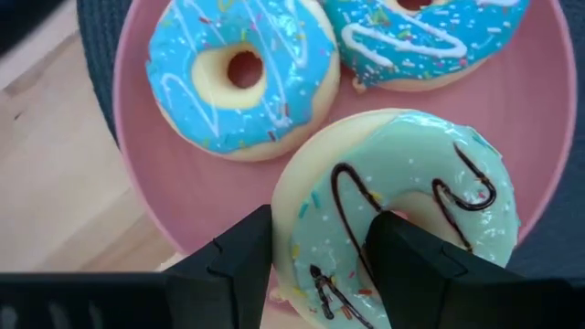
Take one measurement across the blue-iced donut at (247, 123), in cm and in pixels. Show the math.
True size ≈ 8.0 cm
Edge pixels: (150, 80), (337, 80)
Apparent size = 337 - 150 = 187 px
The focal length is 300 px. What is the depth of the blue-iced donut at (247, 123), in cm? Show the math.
Distance from the camera = focal length × true size / apparent size = 300 × 8.0 / 187 = 12.8 cm
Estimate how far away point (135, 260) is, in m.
0.163
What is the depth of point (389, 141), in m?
0.088
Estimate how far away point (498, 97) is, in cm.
13.8
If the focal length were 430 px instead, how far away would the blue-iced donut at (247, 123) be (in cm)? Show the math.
Distance from the camera = focal length × true size / apparent size = 430 × 8.0 / 187 = 18.4 cm
